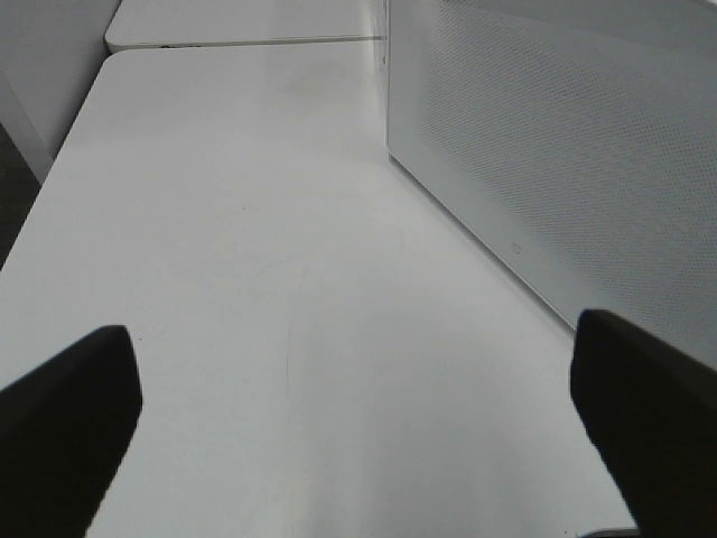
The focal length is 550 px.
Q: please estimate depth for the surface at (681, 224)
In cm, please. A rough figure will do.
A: I'd say 29 cm.
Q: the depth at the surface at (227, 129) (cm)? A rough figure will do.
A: Somewhere near 59 cm.
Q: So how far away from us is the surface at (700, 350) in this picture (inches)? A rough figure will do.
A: Estimated at 12 in.
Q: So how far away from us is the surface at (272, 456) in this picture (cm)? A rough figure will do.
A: 36 cm, roughly.
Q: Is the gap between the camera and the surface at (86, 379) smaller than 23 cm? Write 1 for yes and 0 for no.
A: 1
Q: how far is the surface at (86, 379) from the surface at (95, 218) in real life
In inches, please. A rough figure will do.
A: My estimate is 18 in.
